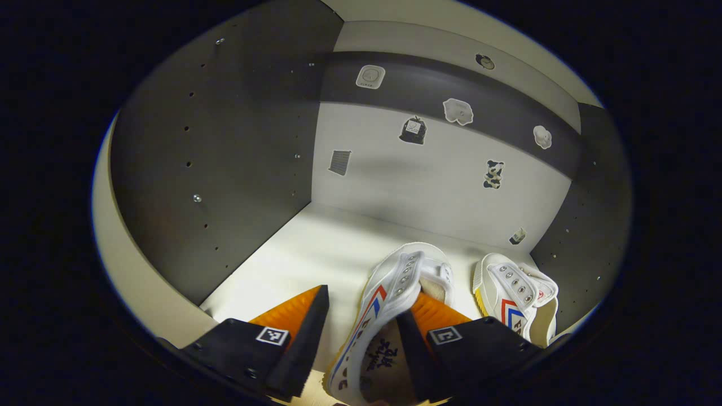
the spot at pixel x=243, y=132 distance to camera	5.0 in.
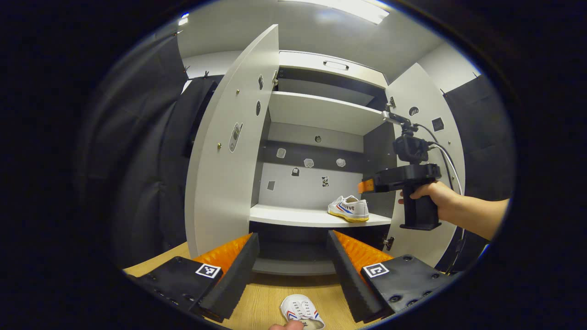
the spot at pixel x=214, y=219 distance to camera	6.1 in.
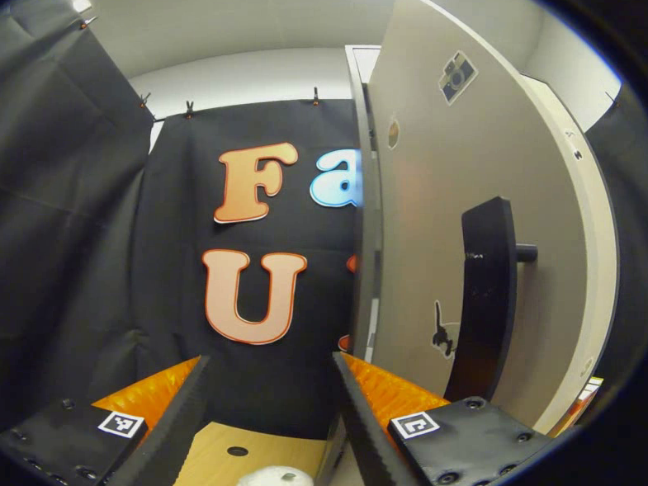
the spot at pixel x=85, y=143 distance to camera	16.7 in.
